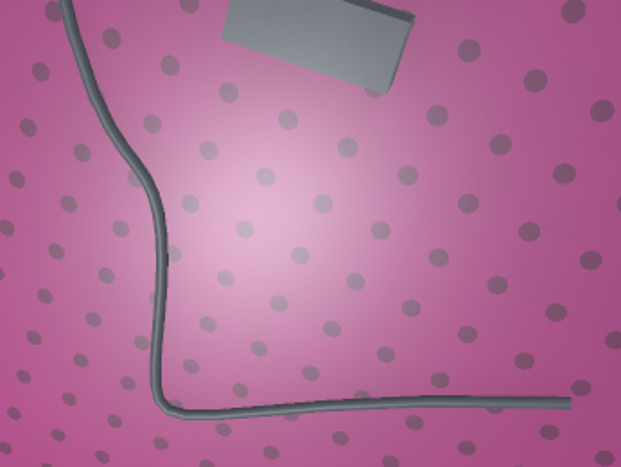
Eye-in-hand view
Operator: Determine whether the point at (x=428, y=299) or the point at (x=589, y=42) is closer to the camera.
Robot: In the comparison between the point at (x=428, y=299) and the point at (x=589, y=42), the closer to the camera is the point at (x=589, y=42).
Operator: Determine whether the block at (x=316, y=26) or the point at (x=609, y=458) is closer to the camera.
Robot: In the comparison between the block at (x=316, y=26) and the point at (x=609, y=458), the closer to the camera is the block at (x=316, y=26).
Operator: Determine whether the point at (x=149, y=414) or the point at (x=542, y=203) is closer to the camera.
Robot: In the comparison between the point at (x=149, y=414) and the point at (x=542, y=203), the closer to the camera is the point at (x=542, y=203).
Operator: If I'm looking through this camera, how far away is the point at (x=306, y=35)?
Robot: Measured from the camera, the point at (x=306, y=35) is 33.2 centimetres away.
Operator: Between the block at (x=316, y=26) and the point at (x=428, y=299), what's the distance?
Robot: Between the block at (x=316, y=26) and the point at (x=428, y=299), the distance is 13.6 centimetres.
